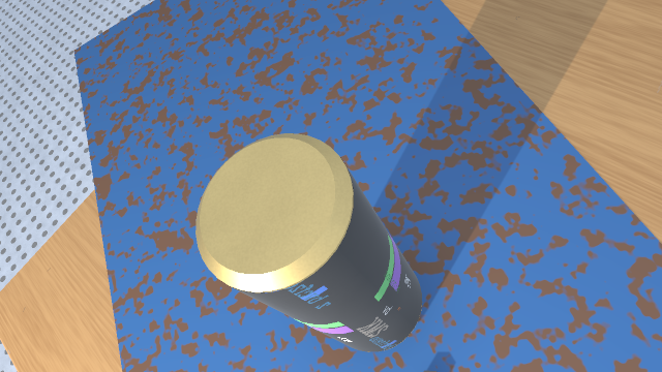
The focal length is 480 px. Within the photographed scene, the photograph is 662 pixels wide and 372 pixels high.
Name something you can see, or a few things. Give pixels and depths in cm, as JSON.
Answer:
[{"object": "can", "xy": [307, 243], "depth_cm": 13.3}]

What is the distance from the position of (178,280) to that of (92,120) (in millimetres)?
185

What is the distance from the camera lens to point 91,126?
400 mm

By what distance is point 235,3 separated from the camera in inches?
16.11

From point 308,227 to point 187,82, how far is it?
0.947 feet

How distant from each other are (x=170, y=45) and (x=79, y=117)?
172.0 centimetres

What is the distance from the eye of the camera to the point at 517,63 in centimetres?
29.3

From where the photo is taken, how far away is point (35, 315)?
331 mm

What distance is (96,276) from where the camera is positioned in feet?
1.076

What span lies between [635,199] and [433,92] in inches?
5.01

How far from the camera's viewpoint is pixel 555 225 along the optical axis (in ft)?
0.799

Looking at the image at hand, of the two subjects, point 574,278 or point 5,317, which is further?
point 5,317

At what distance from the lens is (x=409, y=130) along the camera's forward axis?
29.7cm

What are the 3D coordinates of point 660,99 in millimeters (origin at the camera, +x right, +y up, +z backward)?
(176, 46, -255)

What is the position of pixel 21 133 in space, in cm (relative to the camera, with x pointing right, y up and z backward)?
(-128.0, 21.6, -197.2)

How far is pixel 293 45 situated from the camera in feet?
1.192

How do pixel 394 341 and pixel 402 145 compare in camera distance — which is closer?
pixel 394 341

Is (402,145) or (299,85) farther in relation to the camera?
(299,85)
